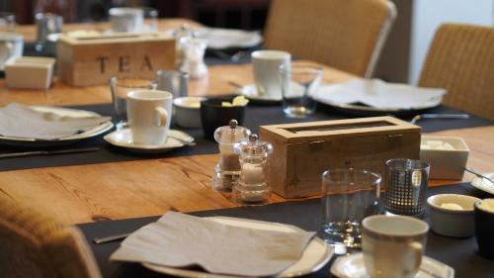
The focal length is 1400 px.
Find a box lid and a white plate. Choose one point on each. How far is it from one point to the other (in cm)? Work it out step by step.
Box lid: pixel (339, 130), depth ≈ 197.9 cm
White plate: pixel (372, 109), depth ≈ 239.0 cm
Gap in the image plane ≈ 9.2 cm
Depth gap = 239.0 − 197.9 = 41.1 cm
Total distance = √(gap in the image plane² + depth gap²) = √(9.2² + 41.1²) = 42.1 cm
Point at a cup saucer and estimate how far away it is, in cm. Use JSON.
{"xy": [148, 148], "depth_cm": 213.3}
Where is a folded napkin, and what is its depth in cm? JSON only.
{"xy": [212, 245], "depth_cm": 170.2}
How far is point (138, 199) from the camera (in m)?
1.921
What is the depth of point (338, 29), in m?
3.136
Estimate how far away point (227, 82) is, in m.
2.752
